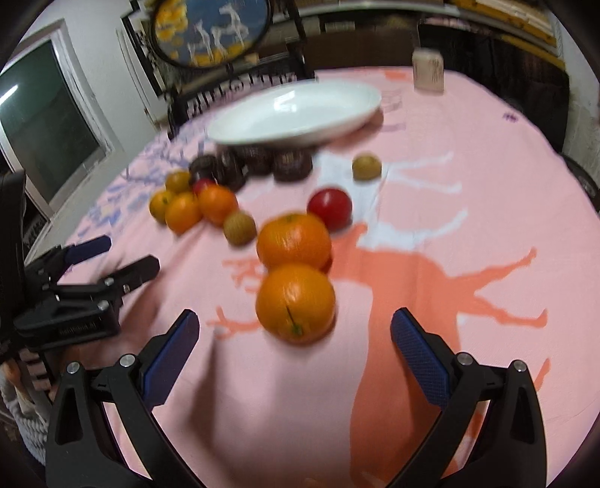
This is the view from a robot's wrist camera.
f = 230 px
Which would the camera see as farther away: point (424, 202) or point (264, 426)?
point (424, 202)
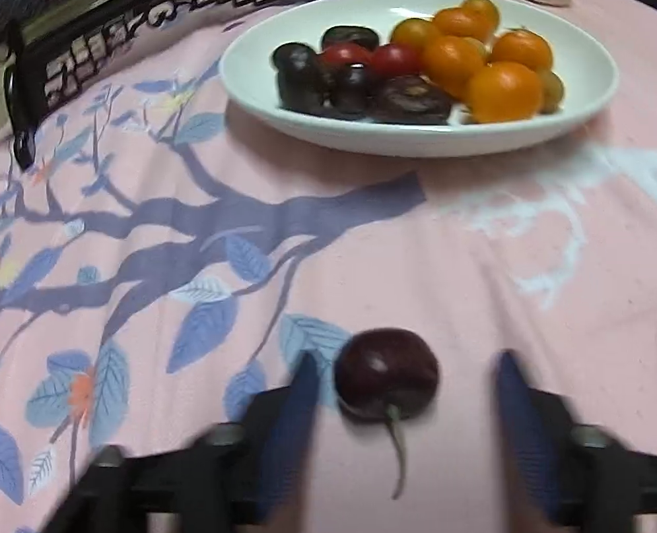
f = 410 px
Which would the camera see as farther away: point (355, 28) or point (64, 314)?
point (355, 28)
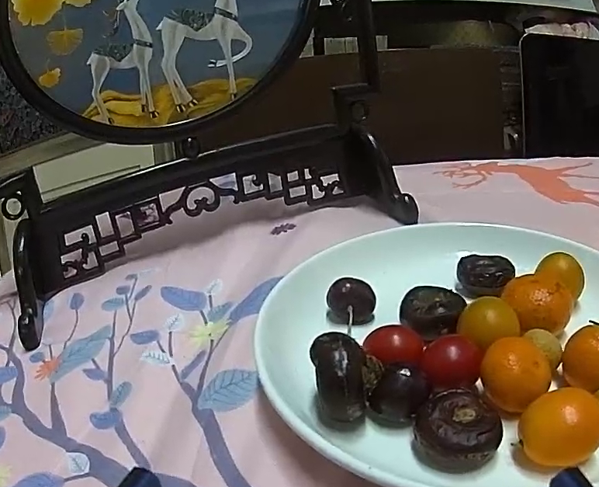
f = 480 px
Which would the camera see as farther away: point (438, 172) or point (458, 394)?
point (438, 172)
